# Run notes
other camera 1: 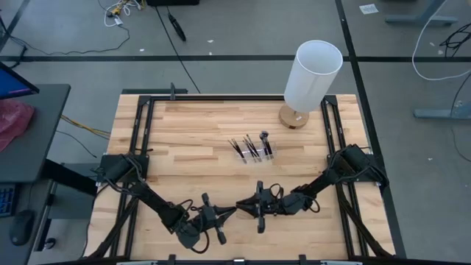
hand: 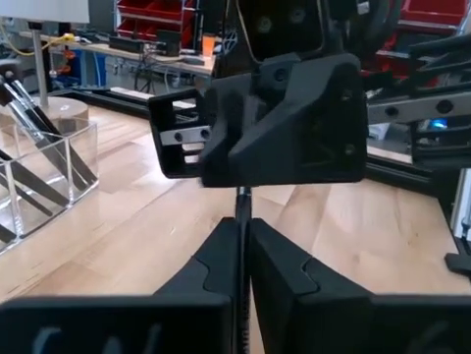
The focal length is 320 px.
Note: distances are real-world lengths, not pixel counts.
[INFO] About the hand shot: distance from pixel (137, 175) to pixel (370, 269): 295 mm
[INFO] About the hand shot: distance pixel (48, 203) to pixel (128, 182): 106 mm
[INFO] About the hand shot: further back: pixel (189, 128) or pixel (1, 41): pixel (1, 41)
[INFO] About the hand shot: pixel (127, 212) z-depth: 337 mm
